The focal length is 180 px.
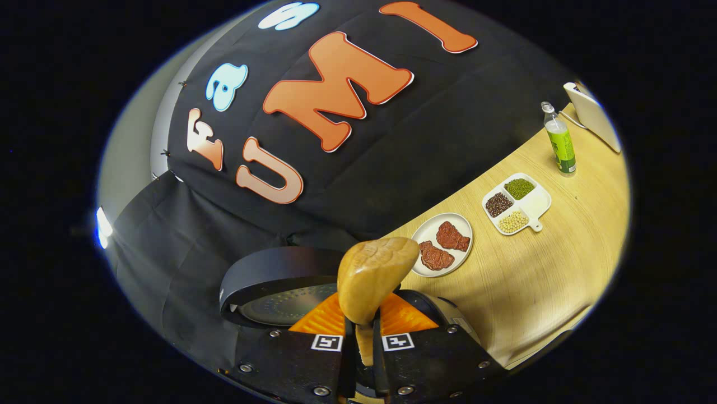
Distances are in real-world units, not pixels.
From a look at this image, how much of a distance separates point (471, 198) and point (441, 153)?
0.603 ft

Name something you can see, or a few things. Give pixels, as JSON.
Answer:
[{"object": "wooden table", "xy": [538, 280]}, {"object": "green bottle", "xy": [560, 140]}]

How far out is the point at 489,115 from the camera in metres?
0.368

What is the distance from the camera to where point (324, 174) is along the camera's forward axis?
1.942 feet

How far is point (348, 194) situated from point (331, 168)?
0.127 m

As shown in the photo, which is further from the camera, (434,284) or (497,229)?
(434,284)

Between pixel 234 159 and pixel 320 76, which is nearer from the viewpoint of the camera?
pixel 320 76

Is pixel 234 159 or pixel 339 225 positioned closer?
pixel 234 159

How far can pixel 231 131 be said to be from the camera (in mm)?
467

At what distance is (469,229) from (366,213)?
0.395 meters

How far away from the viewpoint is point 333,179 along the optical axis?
60.2cm

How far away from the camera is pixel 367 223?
2.422ft

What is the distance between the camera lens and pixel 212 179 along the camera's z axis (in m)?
0.622

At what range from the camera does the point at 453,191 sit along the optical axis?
0.586m

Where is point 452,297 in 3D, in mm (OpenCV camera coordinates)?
(216, 242, 329)

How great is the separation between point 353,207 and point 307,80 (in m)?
0.528

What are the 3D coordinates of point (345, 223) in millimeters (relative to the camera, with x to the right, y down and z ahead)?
(-59, 83, 750)

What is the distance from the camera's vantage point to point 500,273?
0.883 ft
